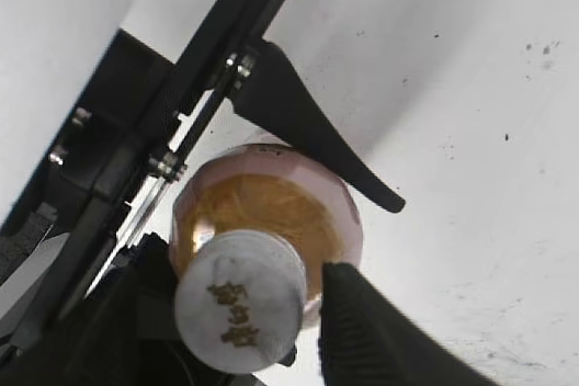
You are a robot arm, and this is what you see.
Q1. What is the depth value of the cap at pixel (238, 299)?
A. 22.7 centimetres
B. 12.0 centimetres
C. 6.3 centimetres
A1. B.

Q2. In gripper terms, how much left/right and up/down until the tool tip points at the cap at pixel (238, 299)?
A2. 0.2 centimetres right; 0.2 centimetres up

